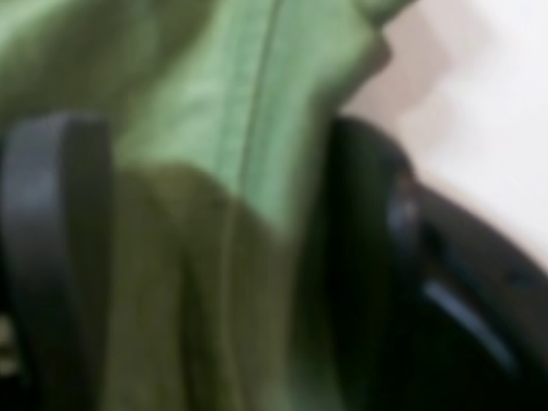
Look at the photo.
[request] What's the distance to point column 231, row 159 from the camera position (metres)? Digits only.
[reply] 0.107
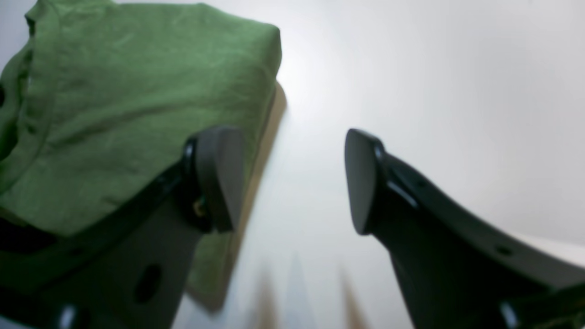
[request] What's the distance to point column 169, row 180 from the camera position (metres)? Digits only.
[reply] 0.079
